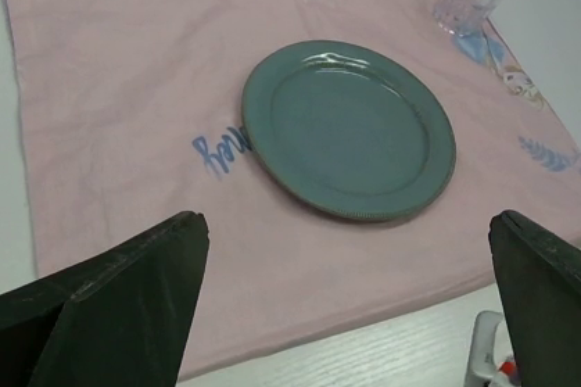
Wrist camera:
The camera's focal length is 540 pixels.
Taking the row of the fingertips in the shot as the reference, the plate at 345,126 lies above it.
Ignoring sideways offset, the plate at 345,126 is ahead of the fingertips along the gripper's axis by 28.3cm.
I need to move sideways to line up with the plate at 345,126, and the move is 1.7cm to the left.
